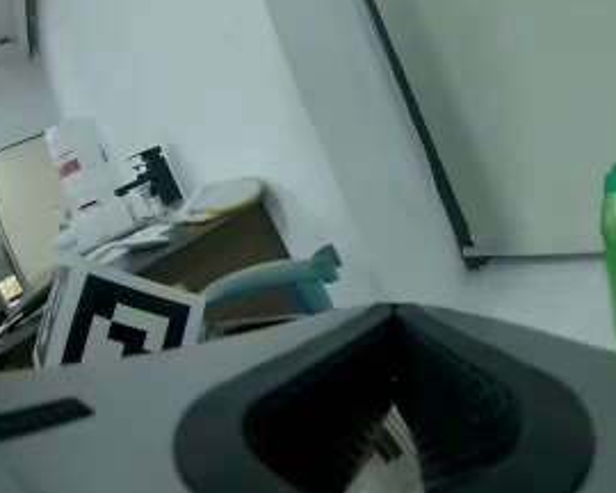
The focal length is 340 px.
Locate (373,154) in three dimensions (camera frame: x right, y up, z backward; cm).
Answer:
(10.2, 14.5, -53.2)

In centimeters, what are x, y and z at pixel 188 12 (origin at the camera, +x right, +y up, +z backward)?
(-24.3, 40.3, -53.5)

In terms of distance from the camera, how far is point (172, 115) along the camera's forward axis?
79.0 centimetres

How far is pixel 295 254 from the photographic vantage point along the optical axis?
0.696 metres

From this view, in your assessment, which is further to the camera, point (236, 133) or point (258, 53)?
point (236, 133)

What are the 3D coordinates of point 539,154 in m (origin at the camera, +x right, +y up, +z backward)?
(0.358, 0.125, -0.446)

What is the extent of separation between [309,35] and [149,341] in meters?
0.443

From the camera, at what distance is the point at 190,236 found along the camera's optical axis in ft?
1.969

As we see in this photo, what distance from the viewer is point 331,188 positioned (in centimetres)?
50.1

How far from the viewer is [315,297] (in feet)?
0.911

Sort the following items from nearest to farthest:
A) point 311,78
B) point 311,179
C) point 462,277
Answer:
point 311,78 → point 311,179 → point 462,277

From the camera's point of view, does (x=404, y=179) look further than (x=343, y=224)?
Yes

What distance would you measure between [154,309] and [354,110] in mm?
431

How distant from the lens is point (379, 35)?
0.511m

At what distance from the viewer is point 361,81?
51.3 cm

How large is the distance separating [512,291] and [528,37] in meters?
0.455

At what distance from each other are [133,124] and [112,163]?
69.8cm

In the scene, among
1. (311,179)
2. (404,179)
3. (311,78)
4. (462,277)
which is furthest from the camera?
(462,277)

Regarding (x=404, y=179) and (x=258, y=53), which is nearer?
(x=258, y=53)

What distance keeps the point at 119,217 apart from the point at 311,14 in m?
1.563

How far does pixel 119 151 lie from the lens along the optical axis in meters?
1.411

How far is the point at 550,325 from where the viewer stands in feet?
1.588

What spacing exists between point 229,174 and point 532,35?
0.613 meters
